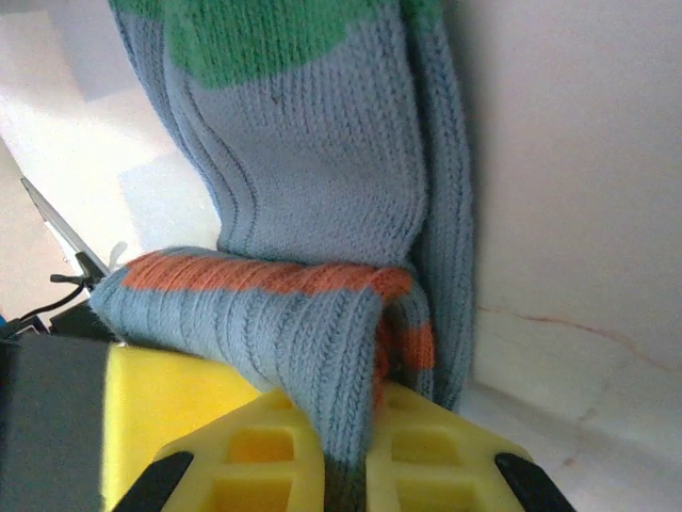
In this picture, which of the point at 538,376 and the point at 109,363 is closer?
the point at 538,376

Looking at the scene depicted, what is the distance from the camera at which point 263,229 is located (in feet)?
0.308

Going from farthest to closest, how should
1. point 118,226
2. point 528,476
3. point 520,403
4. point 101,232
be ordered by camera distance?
point 101,232
point 118,226
point 520,403
point 528,476

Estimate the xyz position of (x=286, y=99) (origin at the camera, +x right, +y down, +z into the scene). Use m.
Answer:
(-0.009, -0.027, 0.072)

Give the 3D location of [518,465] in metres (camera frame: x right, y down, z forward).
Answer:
(0.026, 0.030, 0.060)

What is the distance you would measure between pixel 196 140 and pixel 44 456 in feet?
0.279

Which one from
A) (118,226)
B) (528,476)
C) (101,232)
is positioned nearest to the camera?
(528,476)

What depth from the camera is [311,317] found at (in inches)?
2.76

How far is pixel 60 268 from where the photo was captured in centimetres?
71.3

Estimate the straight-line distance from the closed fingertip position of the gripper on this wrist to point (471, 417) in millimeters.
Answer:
31

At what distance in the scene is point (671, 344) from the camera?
56 millimetres

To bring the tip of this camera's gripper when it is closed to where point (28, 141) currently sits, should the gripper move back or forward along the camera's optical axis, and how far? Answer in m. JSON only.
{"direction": "forward", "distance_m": 0.303}

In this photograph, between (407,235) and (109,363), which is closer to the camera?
(407,235)

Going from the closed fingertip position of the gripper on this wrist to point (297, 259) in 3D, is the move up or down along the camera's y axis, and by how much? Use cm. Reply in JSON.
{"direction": "up", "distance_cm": 3.3}

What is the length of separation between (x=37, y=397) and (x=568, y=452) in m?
0.124

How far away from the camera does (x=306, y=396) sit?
0.225 ft

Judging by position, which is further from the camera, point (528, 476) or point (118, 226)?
point (118, 226)

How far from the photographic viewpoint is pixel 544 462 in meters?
0.061

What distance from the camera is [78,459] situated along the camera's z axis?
3.75 inches

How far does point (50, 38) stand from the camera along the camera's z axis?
0.187 metres

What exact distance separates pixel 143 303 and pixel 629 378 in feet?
0.326

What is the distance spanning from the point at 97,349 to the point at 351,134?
0.079 meters

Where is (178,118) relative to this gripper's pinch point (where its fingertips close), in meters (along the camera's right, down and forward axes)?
(-0.038, -0.065, 0.000)

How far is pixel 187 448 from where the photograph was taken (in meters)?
0.065

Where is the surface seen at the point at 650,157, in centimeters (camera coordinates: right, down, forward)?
(3.6, -1.1, 4.8)

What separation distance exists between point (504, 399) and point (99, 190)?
275mm
